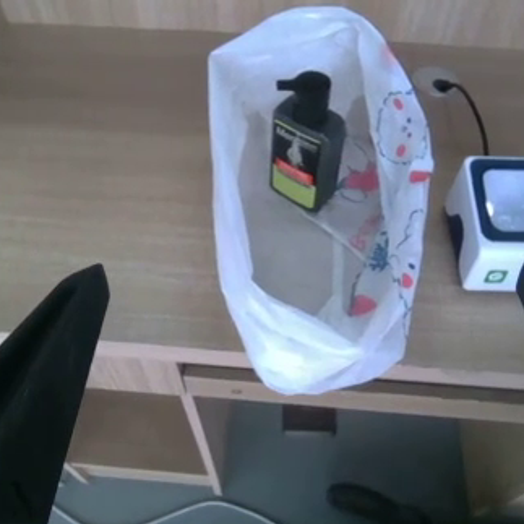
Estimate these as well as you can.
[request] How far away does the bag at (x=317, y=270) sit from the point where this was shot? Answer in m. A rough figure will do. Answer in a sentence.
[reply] Looking through the camera, the bag at (x=317, y=270) is about 0.48m away.
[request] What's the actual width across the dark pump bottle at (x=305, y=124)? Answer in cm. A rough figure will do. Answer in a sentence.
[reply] Width-wise, the dark pump bottle at (x=305, y=124) comes in at 6cm.
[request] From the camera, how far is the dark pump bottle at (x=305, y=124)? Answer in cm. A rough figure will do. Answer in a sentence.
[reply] The dark pump bottle at (x=305, y=124) appears at a camera distance of 44cm.
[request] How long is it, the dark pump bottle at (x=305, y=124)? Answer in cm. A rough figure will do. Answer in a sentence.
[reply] Judging from the image, the dark pump bottle at (x=305, y=124) is about 12cm long.
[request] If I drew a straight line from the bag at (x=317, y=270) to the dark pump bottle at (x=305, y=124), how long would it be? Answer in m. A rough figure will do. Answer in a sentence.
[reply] The real-world distance between the bag at (x=317, y=270) and the dark pump bottle at (x=305, y=124) is approximately 0.12m.
